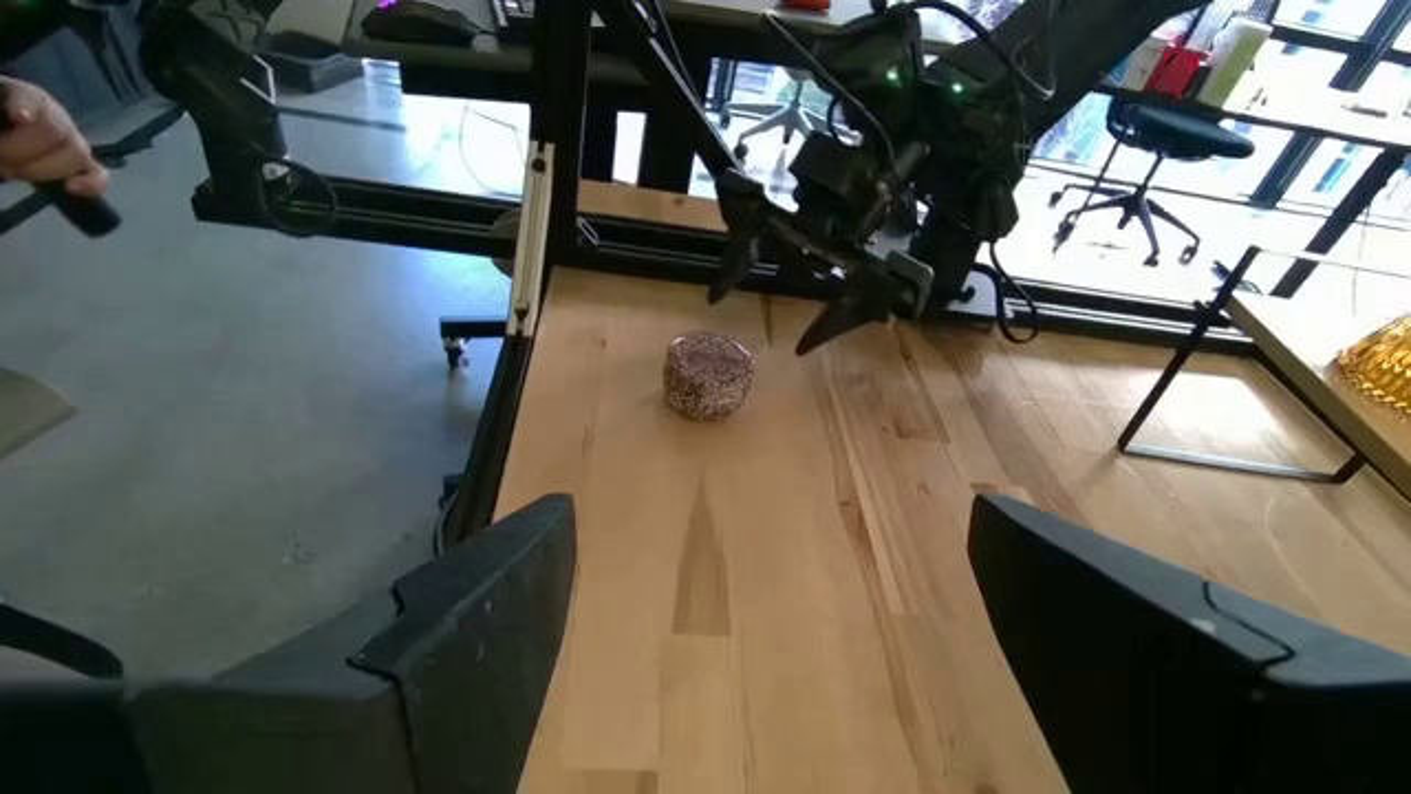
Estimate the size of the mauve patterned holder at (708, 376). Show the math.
Physical size ≈ 6.5 cm
Opposite edges: (700, 420), (715, 333)
Apparent size = sqrt((715 - 700)^2 + (420 - 333)^2) = 88 px
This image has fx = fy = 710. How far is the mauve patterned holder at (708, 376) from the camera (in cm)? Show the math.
Distance from the camera = focal length * physical size / apparent size = 710 * 6.5 / 88 = 52.4 cm
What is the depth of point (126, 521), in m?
1.262
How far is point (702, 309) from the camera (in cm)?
61.3
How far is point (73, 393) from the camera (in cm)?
146.9
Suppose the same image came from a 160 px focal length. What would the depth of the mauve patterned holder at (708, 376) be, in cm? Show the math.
Distance from the camera = focal length * physical size / apparent size = 160 * 6.5 / 88 = 11.8 cm
